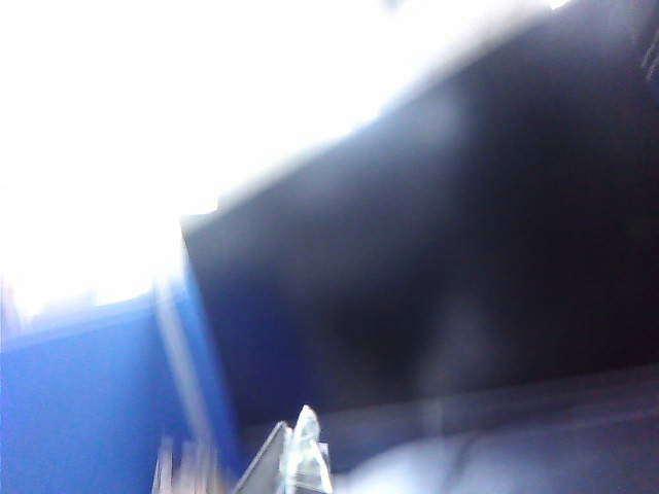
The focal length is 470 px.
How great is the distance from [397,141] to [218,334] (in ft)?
1.247

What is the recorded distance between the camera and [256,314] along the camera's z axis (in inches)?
25.17

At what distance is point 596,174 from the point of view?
1.387 ft

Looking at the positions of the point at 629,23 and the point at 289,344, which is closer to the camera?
the point at 629,23

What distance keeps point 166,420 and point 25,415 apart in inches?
9.68

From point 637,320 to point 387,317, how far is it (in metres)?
0.245

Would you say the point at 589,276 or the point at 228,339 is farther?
the point at 228,339

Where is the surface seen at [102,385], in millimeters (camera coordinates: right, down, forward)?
(-380, 228, 767)

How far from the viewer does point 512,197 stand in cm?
46.0

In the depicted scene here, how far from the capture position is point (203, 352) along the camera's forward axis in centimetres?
88.2

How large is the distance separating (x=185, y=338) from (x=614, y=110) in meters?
0.784

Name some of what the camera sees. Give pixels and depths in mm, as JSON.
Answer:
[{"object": "backpack", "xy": [515, 453], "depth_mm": 491}]

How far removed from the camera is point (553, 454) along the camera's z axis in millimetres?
472

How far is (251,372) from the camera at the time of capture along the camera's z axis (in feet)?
2.163

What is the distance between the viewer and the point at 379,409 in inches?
22.35

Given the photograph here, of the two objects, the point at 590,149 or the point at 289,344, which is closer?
the point at 590,149

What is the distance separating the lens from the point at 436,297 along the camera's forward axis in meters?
0.514

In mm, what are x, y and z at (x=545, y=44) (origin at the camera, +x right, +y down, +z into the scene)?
(190, -182, 427)
